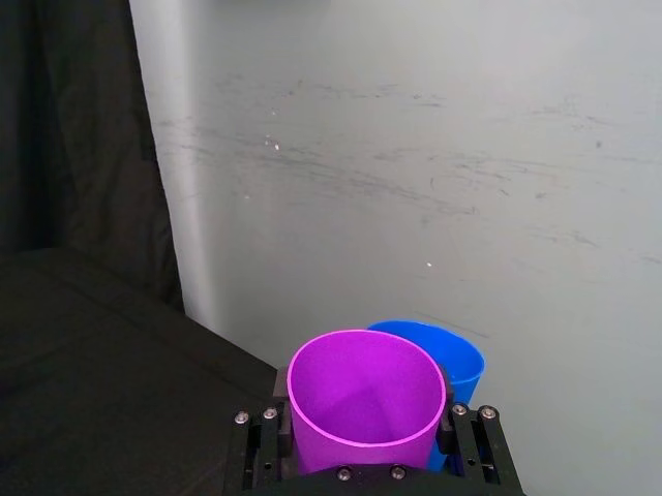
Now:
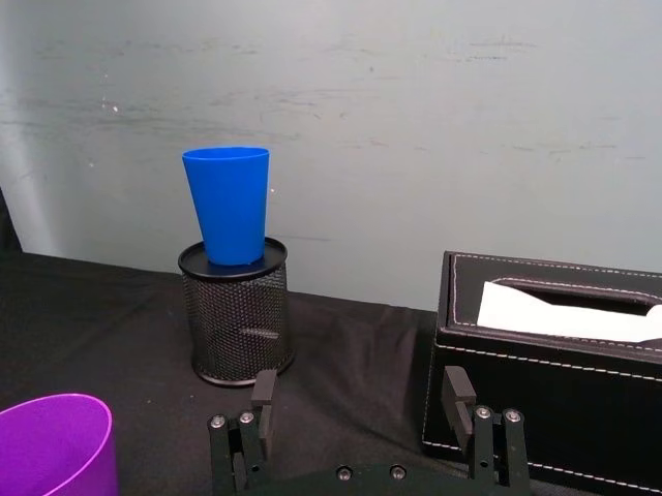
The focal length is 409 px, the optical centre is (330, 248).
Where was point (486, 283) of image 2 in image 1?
out of view
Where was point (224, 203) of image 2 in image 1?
hidden
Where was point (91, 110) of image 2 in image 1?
[255, 145]
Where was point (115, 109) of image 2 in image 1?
[276, 147]
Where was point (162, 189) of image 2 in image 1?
[309, 235]
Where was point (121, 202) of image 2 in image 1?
[268, 238]
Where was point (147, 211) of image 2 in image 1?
[291, 253]
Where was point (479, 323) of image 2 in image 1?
out of view
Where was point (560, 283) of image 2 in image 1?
out of view
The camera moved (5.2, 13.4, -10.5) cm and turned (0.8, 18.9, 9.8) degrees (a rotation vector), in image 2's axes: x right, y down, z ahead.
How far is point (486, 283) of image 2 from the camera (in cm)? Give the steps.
Match in image 1: out of view, so can't triangulate
Depth by eye ≈ 28.2 cm
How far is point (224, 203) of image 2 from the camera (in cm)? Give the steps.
Match in image 1: hidden, so can't triangulate
Depth by eye ≈ 28.3 cm
